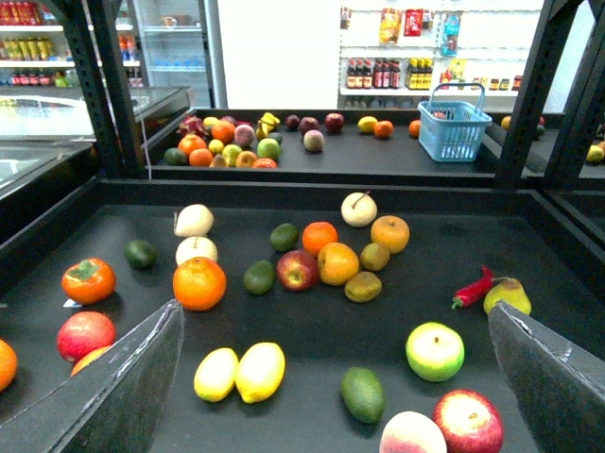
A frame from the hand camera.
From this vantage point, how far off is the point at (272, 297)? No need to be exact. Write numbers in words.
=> seven hundred sixteen millimetres
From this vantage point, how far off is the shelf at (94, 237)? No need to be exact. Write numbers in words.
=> nine hundred one millimetres
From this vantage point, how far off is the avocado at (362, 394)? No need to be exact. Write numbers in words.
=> four hundred ninety-five millimetres
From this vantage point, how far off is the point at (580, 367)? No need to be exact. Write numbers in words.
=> seventy-two millimetres
